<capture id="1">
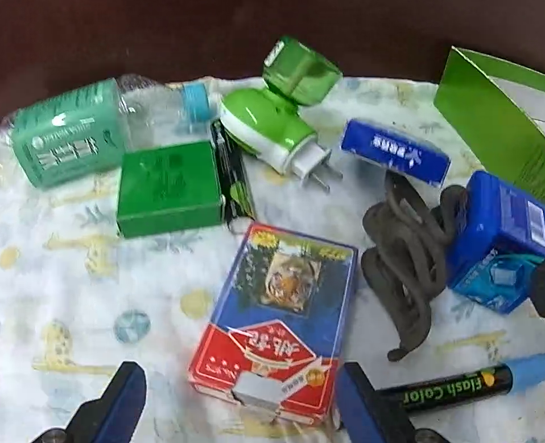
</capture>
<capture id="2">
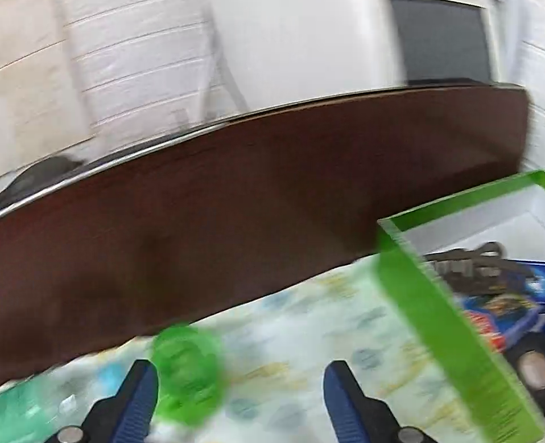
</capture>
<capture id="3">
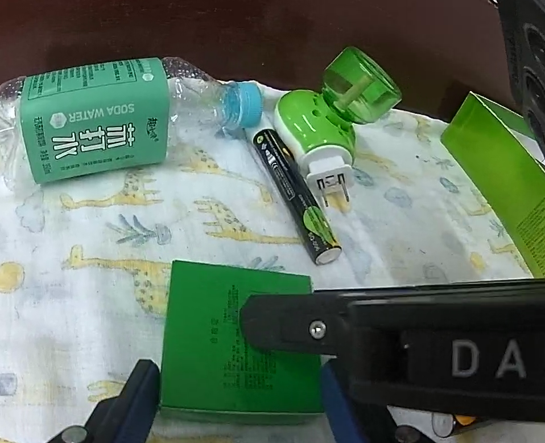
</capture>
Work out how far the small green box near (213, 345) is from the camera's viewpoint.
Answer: 111 mm.
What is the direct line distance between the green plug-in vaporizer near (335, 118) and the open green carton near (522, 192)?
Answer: 189 mm.
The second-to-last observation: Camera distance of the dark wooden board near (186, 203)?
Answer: 206 mm.
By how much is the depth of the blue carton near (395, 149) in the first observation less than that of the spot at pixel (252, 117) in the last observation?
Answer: 44 mm.
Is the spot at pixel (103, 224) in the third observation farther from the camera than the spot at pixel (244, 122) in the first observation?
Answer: No.
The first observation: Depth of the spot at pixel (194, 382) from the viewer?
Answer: 126 mm.
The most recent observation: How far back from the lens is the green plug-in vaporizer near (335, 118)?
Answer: 204 mm.
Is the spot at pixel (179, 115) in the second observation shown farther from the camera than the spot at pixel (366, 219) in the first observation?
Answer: Yes.
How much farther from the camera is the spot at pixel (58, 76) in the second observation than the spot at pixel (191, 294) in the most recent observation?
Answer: 409 mm.
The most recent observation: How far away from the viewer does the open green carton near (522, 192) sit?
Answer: 249 mm.
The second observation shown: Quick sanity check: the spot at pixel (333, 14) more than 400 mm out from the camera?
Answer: No.
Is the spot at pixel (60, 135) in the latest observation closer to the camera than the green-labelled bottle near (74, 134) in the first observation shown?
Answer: Yes.
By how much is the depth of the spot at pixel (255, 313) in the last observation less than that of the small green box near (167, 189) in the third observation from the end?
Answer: 79 mm.
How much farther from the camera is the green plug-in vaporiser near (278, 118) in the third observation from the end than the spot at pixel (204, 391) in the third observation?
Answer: 100 mm.
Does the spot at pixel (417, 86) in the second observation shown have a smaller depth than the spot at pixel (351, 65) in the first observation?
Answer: Yes.
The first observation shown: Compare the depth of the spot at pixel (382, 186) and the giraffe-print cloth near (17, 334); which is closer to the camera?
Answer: The giraffe-print cloth near (17, 334).
